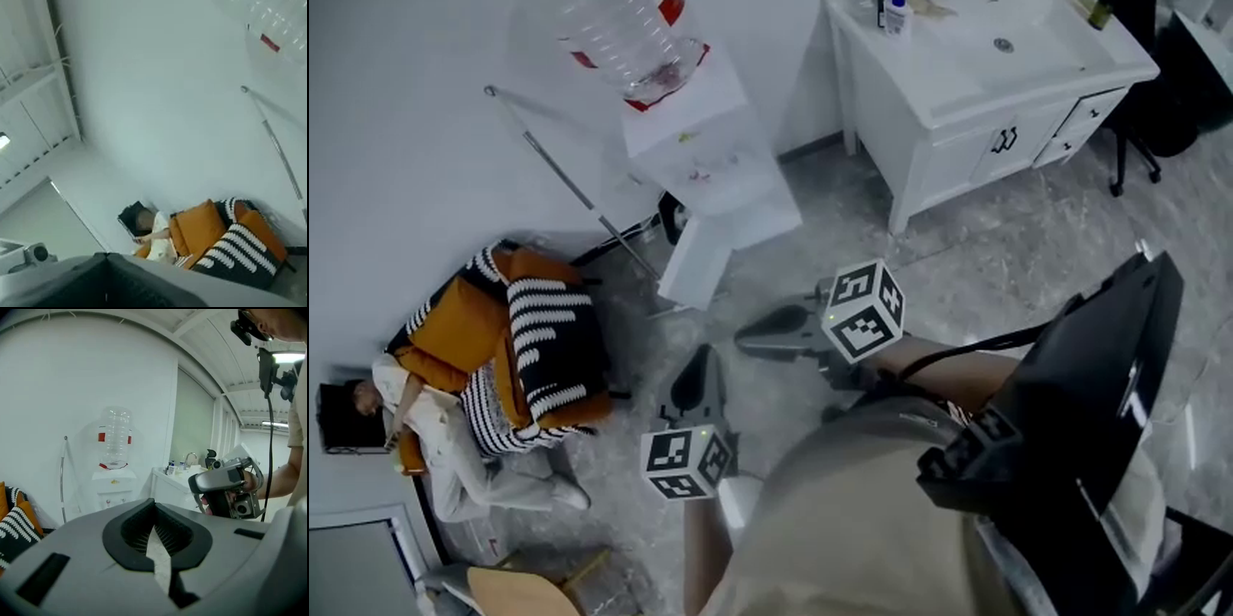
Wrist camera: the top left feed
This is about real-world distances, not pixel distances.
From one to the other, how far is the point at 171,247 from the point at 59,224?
2.309 meters

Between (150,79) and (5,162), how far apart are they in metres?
2.809

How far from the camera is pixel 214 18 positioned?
0.708 m

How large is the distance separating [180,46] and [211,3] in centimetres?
28.3

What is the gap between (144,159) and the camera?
2144 millimetres

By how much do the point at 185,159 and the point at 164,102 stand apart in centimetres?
48.5

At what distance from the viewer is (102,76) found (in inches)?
65.30

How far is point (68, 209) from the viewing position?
318.2cm

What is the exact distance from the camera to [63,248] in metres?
2.864

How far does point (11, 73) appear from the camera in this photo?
1.604 m

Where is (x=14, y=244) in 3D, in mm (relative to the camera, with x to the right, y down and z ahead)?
(-154, 106, 164)

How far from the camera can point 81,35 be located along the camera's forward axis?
144.3 centimetres

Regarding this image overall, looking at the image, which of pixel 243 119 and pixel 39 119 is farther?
pixel 39 119

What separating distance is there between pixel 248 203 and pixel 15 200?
376.8cm

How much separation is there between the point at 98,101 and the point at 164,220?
1.503 m

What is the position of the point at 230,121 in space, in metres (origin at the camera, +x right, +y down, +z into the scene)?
(0.407, -0.167, 1.001)

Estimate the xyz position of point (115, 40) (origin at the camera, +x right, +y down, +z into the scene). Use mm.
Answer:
(-238, -798, 1219)

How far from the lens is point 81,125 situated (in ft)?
10.700

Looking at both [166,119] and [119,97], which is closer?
[166,119]

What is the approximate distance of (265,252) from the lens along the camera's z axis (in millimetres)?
967

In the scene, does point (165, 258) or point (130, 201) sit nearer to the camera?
point (165, 258)

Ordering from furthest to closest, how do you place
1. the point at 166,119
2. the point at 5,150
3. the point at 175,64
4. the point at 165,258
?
the point at 5,150 → the point at 165,258 → the point at 166,119 → the point at 175,64

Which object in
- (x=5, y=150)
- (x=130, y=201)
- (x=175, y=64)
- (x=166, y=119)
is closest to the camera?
(x=175, y=64)
